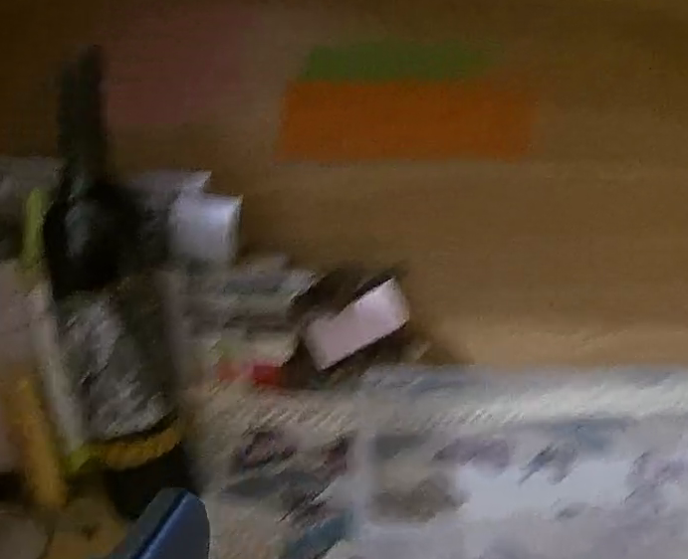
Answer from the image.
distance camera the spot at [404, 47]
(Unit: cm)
46cm
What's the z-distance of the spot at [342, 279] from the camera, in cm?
46cm
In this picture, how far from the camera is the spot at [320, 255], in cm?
52cm
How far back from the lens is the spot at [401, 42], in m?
0.46m
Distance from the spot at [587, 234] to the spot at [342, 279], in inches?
9in
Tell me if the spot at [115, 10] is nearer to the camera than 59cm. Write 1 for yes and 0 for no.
1
